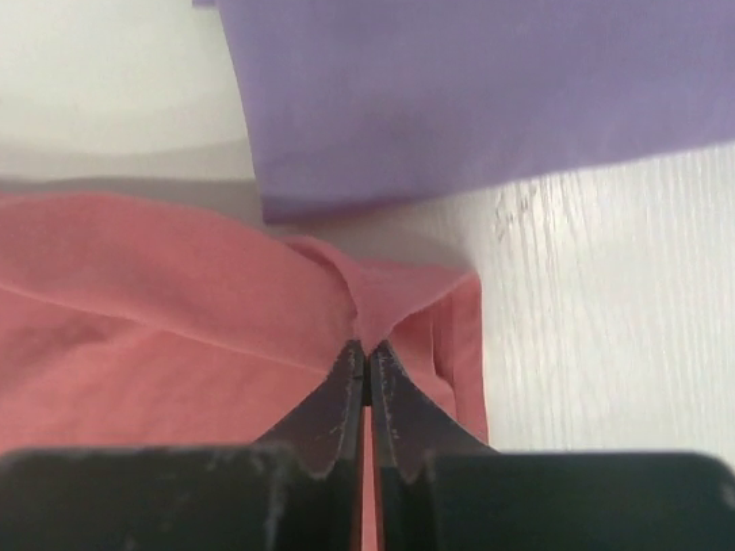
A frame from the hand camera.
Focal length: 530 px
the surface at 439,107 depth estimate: 0.209 m.
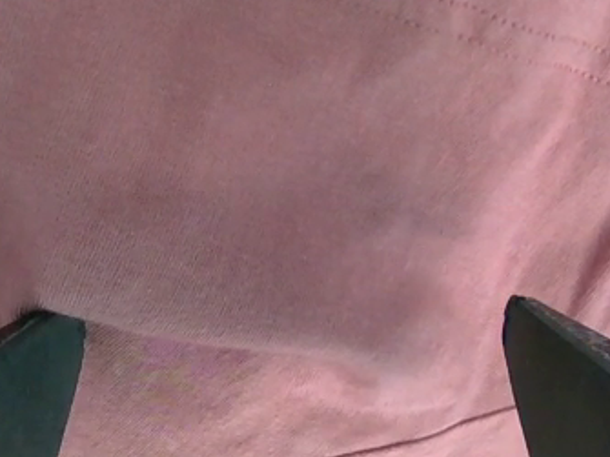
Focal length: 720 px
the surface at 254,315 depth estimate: 0.152 m.
